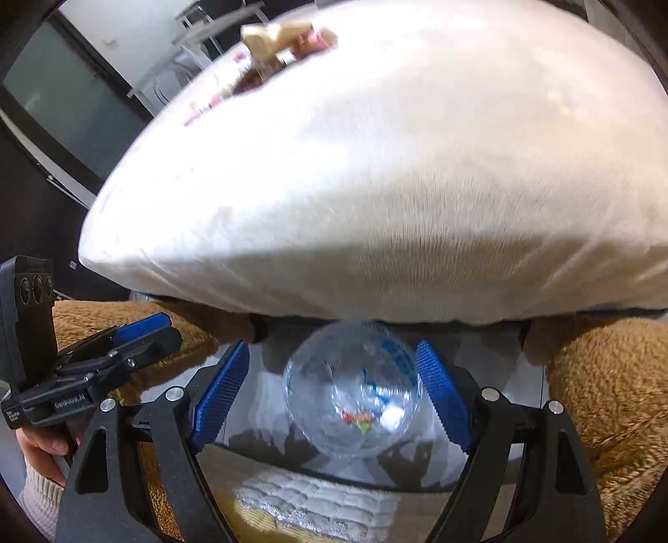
From the viewpoint of this photo, the surface at column 469, row 414 is 61 millimetres away.
As the crow flies, the surface at column 278, row 401 to the surface at column 310, row 369 is 192 millimetres.
Looking through the camera, the surface at column 301, row 313 is about 276 millimetres away.
The surface at column 278, row 401 lies at roughly 585 millimetres from the camera.
Judging by eye, the surface at column 267, row 153 is 170 millimetres from the camera.
The surface at column 228, row 480 has a depth from the camera of 292 millimetres.
The distance from the camera to the surface at column 310, row 369 is 481 millimetres.
